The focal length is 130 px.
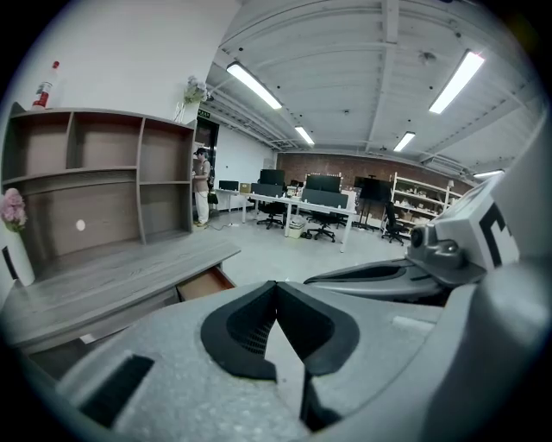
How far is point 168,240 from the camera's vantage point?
0.517 meters

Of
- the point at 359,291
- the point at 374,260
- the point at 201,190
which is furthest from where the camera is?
the point at 201,190

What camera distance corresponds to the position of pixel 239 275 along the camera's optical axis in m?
1.393

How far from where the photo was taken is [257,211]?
3669mm

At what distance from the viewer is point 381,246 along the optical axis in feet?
8.550

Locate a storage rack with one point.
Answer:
(417,202)

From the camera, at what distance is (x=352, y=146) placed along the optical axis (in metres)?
3.981

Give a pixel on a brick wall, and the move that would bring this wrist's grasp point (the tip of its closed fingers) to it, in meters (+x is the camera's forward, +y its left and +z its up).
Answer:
(346, 164), offset (4.227, -2.598, 2.040)

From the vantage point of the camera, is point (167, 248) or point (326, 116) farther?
point (326, 116)

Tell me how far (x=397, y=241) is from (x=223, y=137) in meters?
6.095

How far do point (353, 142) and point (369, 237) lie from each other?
10.561ft

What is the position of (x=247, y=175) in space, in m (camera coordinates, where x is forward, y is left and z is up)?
(4.577, 1.089, 1.532)

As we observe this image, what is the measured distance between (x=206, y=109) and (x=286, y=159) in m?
3.660

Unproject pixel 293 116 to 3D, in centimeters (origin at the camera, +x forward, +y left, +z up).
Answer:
(289.9, -44.5, 267.0)

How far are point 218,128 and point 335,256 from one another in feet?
14.396

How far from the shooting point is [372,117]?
2119mm

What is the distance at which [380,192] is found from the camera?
12.040 ft

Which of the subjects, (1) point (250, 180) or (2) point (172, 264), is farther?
(1) point (250, 180)

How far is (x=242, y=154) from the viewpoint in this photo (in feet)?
13.713
